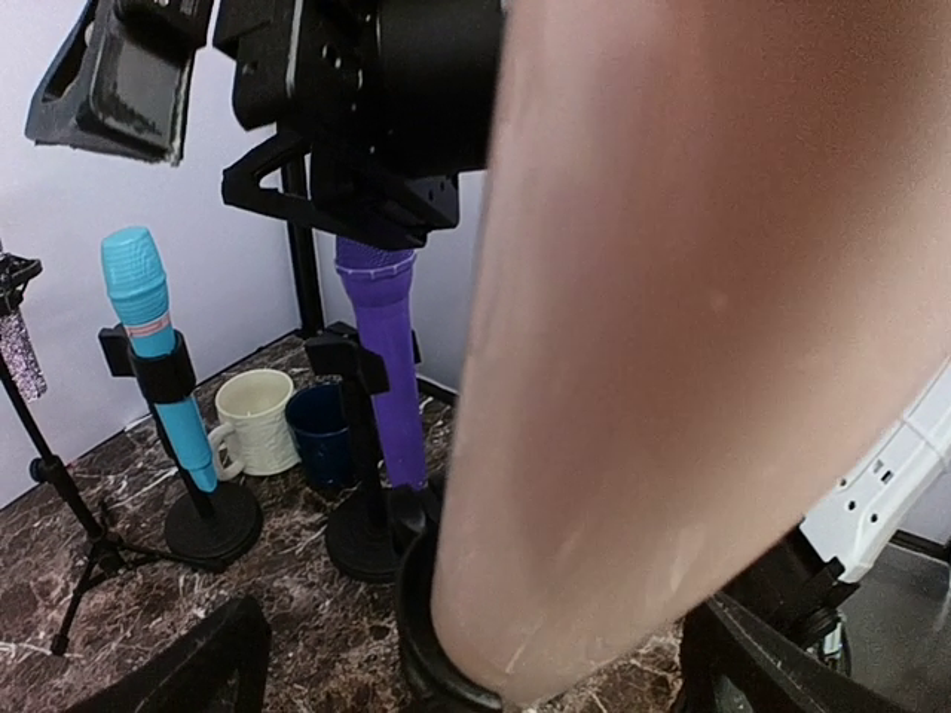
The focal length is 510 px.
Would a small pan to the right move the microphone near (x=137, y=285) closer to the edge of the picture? yes
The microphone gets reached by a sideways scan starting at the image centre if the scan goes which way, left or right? left
